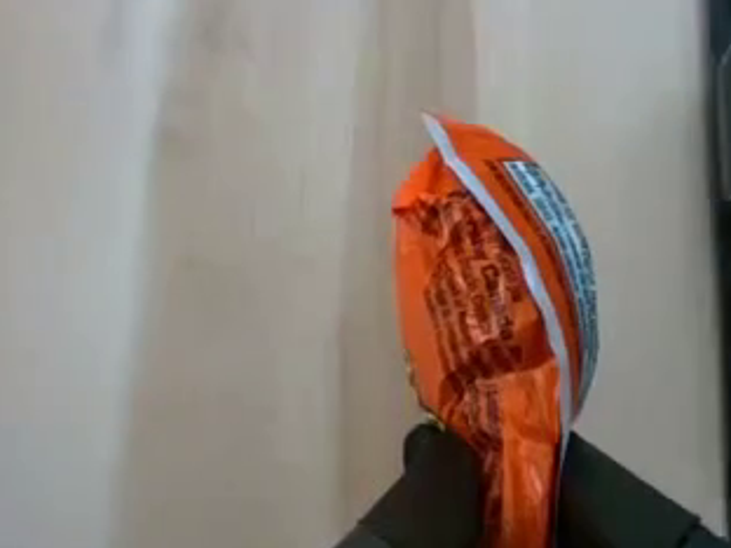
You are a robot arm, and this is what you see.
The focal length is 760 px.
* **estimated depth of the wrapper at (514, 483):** 3.2 in
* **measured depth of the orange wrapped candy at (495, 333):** 3.5 in
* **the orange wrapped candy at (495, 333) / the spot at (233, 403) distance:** 3.5 in
